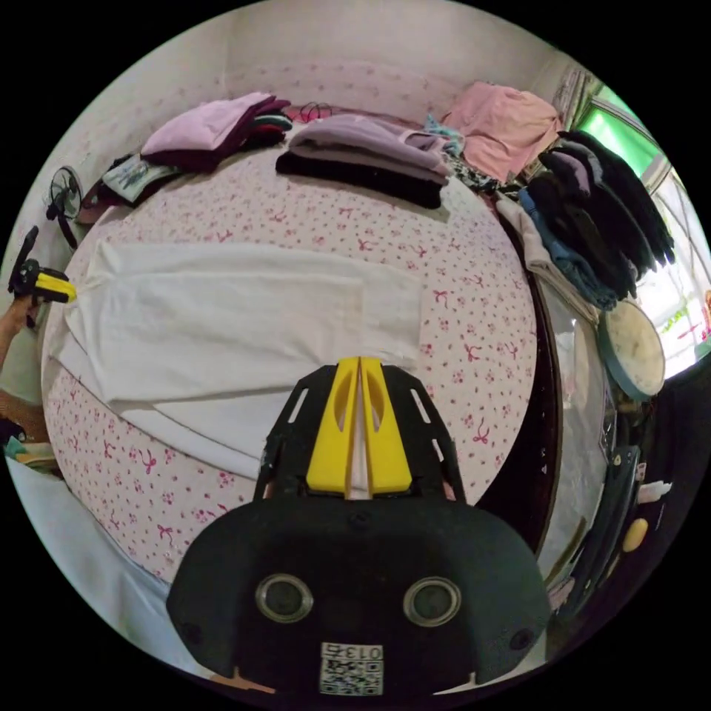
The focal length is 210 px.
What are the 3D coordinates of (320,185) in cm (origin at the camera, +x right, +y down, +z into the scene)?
(-8.3, -40.9, 38.1)

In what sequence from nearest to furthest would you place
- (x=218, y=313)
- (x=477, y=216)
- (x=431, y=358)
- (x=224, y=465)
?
1. (x=224, y=465)
2. (x=218, y=313)
3. (x=431, y=358)
4. (x=477, y=216)

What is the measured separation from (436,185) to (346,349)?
18.17 inches

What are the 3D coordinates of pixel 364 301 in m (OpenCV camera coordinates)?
(0.011, -0.080, 0.276)

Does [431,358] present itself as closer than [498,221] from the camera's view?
Yes

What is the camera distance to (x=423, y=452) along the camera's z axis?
0.07 metres

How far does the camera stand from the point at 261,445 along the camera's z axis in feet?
0.65

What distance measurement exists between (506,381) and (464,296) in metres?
0.17

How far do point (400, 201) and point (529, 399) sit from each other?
1.702 ft

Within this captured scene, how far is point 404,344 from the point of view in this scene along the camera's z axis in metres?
0.27

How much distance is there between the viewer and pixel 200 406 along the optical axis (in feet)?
0.64

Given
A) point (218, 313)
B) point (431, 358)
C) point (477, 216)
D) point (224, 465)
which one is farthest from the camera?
point (477, 216)

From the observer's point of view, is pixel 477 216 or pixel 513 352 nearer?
pixel 513 352

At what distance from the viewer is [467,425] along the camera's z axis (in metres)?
0.26

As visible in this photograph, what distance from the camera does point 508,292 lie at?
370 millimetres

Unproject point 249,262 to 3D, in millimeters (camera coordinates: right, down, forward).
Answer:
(-159, -146, 268)

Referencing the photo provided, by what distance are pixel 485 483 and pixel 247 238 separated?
55.4cm

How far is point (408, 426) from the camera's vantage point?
0.08 meters

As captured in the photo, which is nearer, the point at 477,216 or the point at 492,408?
the point at 492,408

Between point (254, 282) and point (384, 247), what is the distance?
23.0 cm

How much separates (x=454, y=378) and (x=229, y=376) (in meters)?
0.30

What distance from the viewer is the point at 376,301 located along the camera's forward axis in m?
0.28

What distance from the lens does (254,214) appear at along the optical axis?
1.059ft
